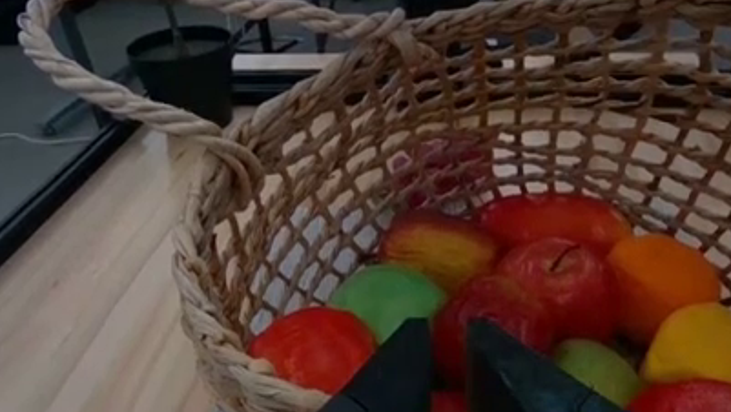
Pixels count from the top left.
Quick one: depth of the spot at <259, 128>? 27.3 cm
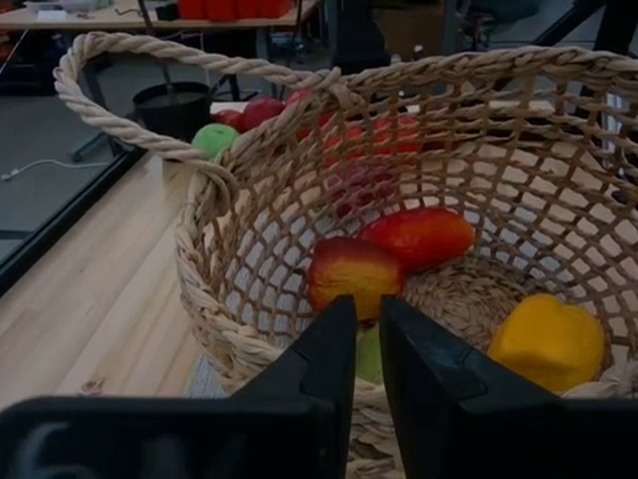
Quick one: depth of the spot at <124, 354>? 39.4 cm
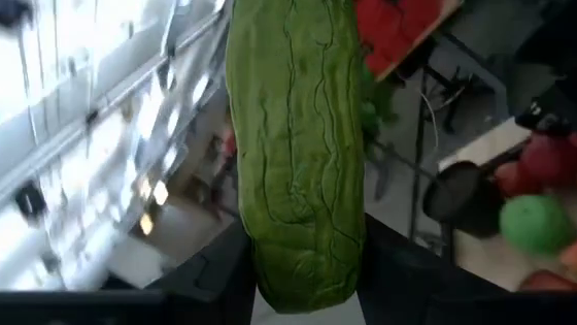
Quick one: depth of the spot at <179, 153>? 508.1 cm
